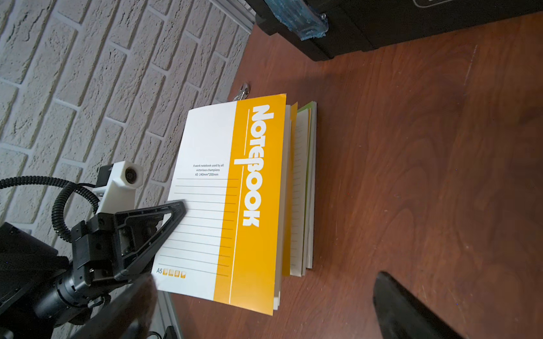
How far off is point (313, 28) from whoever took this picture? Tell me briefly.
Around 244 mm.
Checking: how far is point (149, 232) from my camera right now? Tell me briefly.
I'd say 256 mm.
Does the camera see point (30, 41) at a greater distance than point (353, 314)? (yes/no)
yes
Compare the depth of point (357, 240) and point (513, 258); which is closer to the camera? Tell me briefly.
The nearer one is point (513, 258).
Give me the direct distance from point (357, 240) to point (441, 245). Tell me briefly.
Approximately 68 mm.
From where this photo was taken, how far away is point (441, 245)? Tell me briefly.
173 mm.
